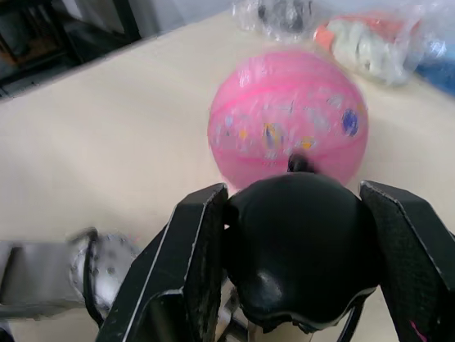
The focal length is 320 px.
Prompt: Tell me the distance between the camera and the black handle near (x=298, y=248). Tell me briefly.
Response: It's about 76 millimeters away.

Prompt: To pick up the black handle near (x=298, y=248), how wide is it across? Tell me briefly.
Response: Maybe 40 millimeters.

